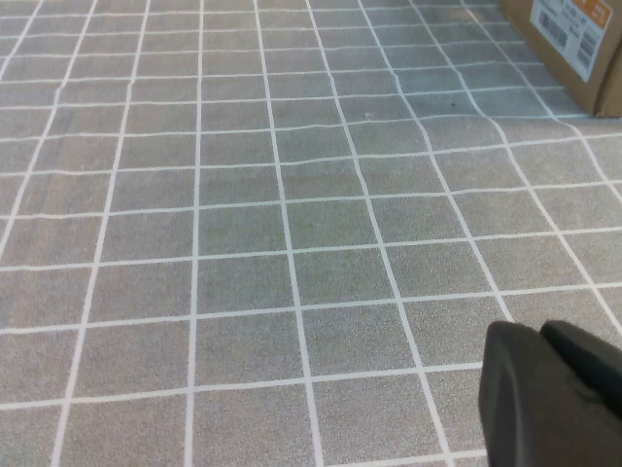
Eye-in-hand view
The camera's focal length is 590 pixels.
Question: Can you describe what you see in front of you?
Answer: I see a grey, speckled surface crossed by a grid of white lines, some of them a little wavy. Part of a brown box with printed labels is at the top right. A dark, rounded part, probably my gripper, shows at the bottom right.

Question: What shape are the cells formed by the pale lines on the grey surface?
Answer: They are four-sided, like squares or rectangles seen at an angle.

Question: I'd like the distance from the camera to point column 231, row 226.
Answer: 31.9 centimetres

Question: i need the depth for point column 394, row 223
Answer: 32.4 centimetres

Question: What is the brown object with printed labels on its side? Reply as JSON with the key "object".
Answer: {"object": "cardboard box"}

